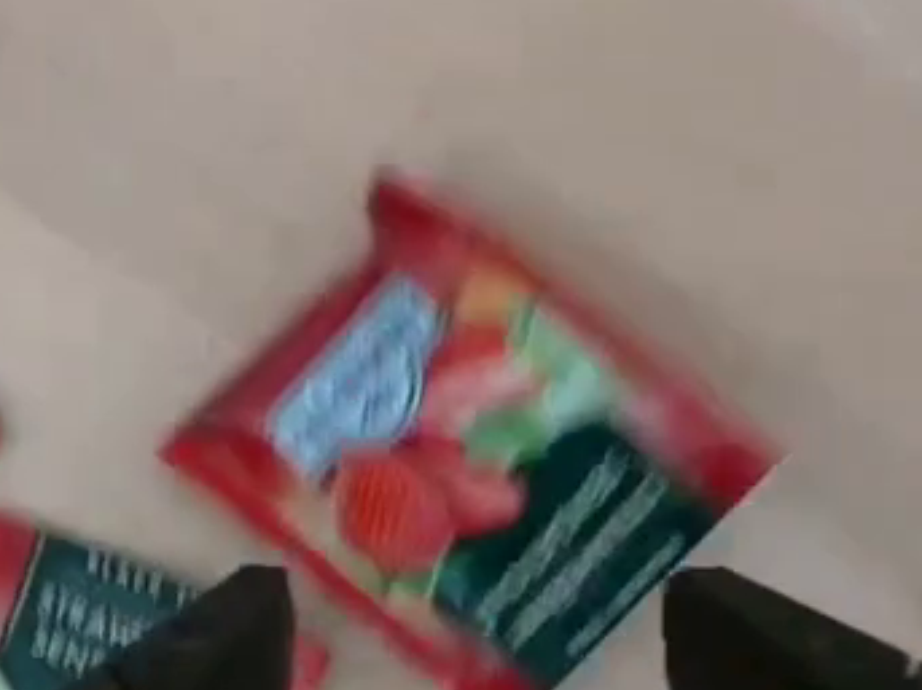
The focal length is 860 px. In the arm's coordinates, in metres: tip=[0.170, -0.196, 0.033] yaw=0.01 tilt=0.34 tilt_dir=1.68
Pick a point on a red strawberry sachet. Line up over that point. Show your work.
Red strawberry sachet: pixel (469, 519)
Spot straight below the gripper: (462, 531)
Gap right in the picture ≈ 0.001 m
Gap up in the picture ≈ 0.003 m
Picture right, in the arm's axes = (cos(yaw), sin(yaw)) = (cos(0.01), sin(0.01)) = (1.000, 0.010)
Picture up, in the arm's axes = (-sin(yaw), cos(yaw)) = (-0.010, 1.000)
Move = gap right × picture right + gap up × picture up = 0.001 × (1.000, 0.010) + 0.003 × (-0.010, 1.000) = (0.001, 0.003) m
Goal = tip + move = (0.170, -0.196) + (0.001, 0.003) = (0.171, -0.193) m
Distance to move = √(0.001² + 0.003²) = 0.003 m
Lined up before the move (within 0.02 m)? 0.003 < 0.02, so yes
